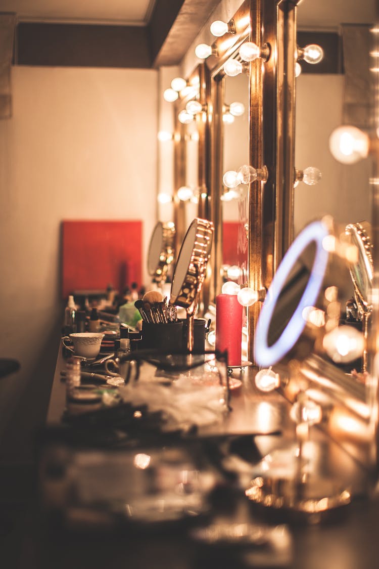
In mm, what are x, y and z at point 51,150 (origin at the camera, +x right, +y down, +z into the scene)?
(-983, -948, 4180)

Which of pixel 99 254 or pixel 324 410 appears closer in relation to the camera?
pixel 324 410

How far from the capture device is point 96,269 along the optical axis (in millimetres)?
4230

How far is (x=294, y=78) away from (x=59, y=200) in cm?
267

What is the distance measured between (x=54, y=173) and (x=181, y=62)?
3.84 feet

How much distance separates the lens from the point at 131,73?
13.9 ft

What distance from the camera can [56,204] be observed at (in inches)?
165

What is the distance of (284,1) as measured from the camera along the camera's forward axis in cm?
183

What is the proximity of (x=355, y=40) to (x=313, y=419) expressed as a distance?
1.02 metres

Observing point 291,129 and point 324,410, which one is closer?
point 324,410

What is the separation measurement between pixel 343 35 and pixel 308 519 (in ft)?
4.39

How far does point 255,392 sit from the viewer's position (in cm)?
163

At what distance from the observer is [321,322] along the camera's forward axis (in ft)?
4.19

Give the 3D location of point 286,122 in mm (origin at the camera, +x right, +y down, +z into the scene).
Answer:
(304, -509, 1850)

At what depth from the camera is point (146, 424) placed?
3.89ft

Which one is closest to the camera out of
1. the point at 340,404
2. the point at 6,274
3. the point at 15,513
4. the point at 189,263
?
the point at 340,404

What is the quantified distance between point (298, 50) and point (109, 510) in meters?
1.50

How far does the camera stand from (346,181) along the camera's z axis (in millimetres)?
1710

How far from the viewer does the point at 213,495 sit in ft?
3.08

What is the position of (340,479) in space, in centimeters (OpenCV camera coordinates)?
(27, 35, 107)

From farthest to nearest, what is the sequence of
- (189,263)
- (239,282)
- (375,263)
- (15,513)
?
(15,513), (239,282), (189,263), (375,263)

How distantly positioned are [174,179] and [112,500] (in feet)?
11.3

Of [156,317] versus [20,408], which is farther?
[20,408]
